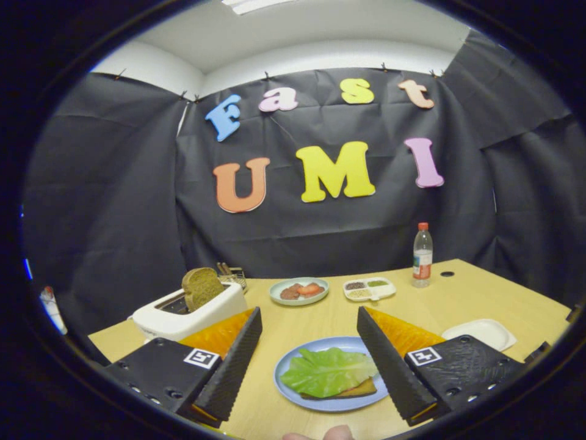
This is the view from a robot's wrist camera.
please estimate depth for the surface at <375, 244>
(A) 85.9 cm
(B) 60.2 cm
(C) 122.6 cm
(A) 85.9 cm

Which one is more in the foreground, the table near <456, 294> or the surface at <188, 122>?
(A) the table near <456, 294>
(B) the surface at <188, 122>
(A) the table near <456, 294>

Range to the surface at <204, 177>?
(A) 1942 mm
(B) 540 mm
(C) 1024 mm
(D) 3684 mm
(C) 1024 mm

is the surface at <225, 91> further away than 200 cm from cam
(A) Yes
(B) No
(B) No

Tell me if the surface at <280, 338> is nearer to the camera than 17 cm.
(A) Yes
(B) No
(B) No

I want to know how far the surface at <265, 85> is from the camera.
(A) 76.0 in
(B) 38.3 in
(B) 38.3 in

